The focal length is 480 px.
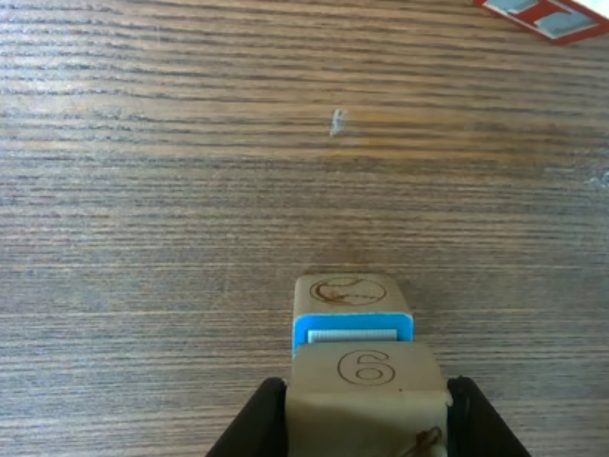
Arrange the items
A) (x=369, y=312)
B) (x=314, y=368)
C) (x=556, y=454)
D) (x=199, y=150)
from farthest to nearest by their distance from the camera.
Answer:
(x=556, y=454) > (x=199, y=150) > (x=369, y=312) > (x=314, y=368)

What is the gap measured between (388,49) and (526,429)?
0.432 feet

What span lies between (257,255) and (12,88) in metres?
0.075

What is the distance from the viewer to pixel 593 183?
0.444 ft

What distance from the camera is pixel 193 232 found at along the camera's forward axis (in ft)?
0.465

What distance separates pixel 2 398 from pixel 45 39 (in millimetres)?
104

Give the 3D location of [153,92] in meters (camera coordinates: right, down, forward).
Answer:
(-0.039, -0.036, 0.133)

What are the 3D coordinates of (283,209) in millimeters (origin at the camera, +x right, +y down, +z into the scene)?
(-5, -5, 140)

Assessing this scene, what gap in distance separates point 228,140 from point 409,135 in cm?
5.0

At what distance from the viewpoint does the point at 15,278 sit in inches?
5.74

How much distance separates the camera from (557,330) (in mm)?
146

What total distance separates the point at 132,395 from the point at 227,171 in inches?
2.96

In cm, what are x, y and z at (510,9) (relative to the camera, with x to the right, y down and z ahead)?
(5.3, -5.6, 11.8)

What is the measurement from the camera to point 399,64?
13.0 cm

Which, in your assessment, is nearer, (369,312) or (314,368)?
(314,368)

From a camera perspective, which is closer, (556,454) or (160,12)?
(160,12)

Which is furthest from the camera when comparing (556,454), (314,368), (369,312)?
(556,454)

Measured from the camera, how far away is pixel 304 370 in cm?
9.4

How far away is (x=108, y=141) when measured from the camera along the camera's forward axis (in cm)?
13.6

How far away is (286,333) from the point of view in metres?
0.148

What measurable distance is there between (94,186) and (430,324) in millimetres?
105

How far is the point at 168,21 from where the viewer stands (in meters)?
0.129

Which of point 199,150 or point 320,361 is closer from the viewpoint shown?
point 320,361
